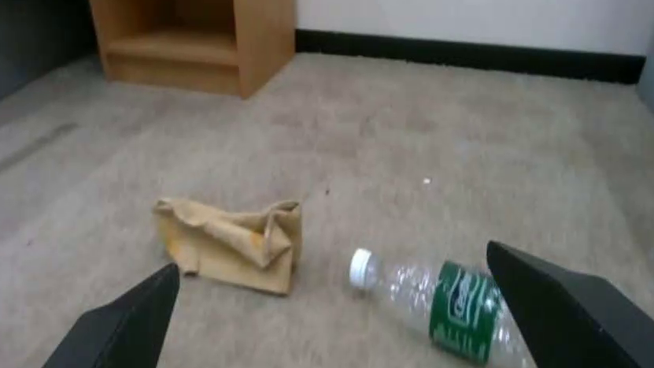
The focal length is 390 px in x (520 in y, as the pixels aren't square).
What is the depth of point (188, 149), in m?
0.69
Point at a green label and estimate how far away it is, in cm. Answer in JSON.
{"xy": [465, 310], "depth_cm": 33.9}
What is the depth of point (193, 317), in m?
0.41
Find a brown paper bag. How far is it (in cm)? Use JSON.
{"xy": [245, 249], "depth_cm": 42.2}
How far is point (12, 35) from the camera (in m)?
0.90
